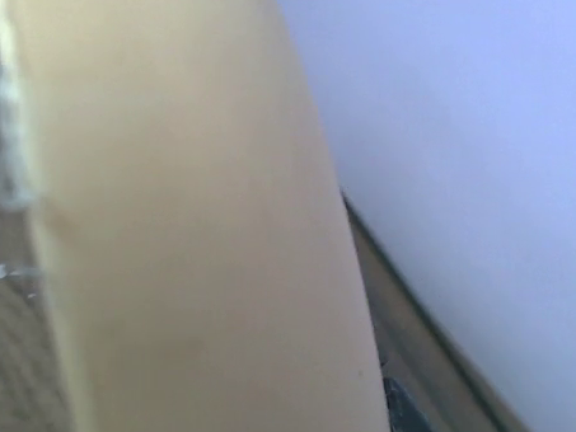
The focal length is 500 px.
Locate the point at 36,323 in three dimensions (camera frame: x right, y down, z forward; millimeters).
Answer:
(-195, 84, 397)

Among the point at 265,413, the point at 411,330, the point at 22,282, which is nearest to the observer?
the point at 265,413

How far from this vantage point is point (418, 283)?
0.568 m

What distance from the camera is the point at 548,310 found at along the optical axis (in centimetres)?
45.4

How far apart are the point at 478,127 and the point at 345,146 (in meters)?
0.178

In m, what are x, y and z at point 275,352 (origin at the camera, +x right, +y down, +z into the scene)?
(-0.002, 0.017, 0.063)

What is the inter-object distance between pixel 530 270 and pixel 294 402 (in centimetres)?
45.8

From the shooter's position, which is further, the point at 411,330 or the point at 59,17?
the point at 411,330

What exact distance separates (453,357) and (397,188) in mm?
198

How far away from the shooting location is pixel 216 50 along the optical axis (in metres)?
0.069

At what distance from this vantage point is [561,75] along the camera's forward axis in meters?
0.391

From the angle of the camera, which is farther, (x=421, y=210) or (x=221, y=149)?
(x=421, y=210)

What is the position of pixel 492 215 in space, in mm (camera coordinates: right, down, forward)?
(201, -1, 472)

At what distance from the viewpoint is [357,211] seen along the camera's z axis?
2.013ft

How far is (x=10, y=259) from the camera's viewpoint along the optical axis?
1.392ft

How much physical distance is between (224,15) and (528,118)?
0.417 metres

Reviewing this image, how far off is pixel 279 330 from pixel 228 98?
0.104 feet

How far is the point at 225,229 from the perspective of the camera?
6.3 centimetres

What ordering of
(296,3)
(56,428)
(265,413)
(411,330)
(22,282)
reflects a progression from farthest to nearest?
1. (296,3)
2. (411,330)
3. (22,282)
4. (56,428)
5. (265,413)

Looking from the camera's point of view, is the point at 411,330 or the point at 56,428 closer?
the point at 56,428

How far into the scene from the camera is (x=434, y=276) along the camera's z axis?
54.9 centimetres

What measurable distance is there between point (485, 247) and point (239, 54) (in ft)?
1.535

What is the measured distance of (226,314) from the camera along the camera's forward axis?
0.198ft
